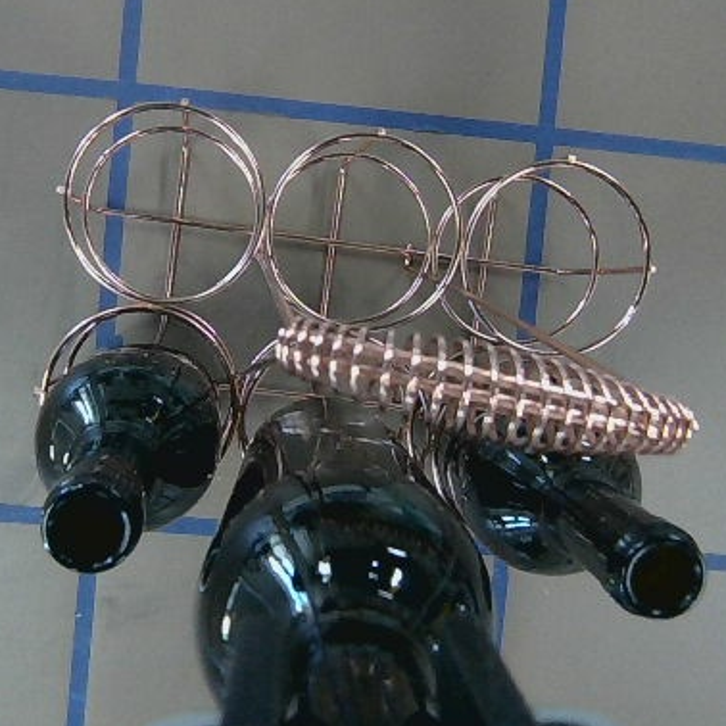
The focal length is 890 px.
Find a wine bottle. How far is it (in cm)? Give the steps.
Location: (129, 427)
Opposite edges: (36, 465), (218, 449)
Span in pixels = √((218 - 36)² + (465 - 449)²) = 183 px
Actual span ≈ 6.9 cm
Distance from the camera = focal length · actual span / span in pixels = 890 · 6.9 / 183 = 33.6 cm
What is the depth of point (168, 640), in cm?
51.0
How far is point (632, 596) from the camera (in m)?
0.263
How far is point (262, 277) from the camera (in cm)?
49.9
